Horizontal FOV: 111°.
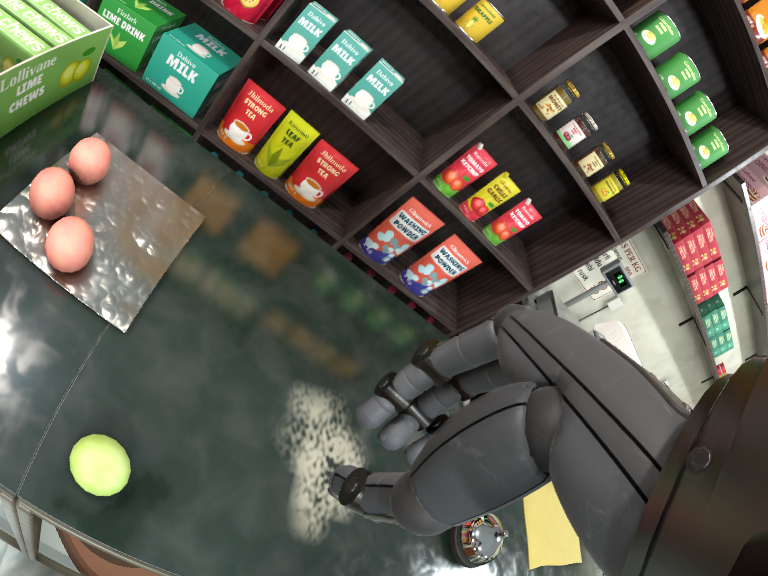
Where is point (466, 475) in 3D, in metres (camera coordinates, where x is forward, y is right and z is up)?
(0.075, 0.017, -0.039)

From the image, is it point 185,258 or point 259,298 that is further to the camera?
point 259,298

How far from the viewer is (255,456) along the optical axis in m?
0.33

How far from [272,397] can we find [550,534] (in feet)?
1.91

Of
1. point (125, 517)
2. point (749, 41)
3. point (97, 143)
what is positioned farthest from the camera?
point (749, 41)

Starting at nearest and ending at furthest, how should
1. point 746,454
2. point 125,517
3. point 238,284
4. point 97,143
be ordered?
point 746,454 < point 125,517 < point 97,143 < point 238,284

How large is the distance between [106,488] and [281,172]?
50.05 inches

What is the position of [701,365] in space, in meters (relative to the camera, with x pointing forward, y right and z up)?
(2.158, 2.253, -0.550)

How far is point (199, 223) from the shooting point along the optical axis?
0.40m

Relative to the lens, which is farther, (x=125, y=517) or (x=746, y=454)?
(x=125, y=517)

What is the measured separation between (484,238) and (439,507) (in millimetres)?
1348

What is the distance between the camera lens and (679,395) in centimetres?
243.1

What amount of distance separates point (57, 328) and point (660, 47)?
4.577 feet

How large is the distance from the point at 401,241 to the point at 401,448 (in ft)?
3.49

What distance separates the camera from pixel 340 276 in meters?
0.53

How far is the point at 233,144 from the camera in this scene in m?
1.24

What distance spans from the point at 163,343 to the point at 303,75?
988 millimetres

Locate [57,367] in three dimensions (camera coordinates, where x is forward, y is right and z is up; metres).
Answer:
(0.235, -0.257, -0.063)

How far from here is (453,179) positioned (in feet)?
4.07

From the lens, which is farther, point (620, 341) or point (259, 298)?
point (620, 341)

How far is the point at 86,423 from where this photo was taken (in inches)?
9.23

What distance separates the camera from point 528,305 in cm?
160.1

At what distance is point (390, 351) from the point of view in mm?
531
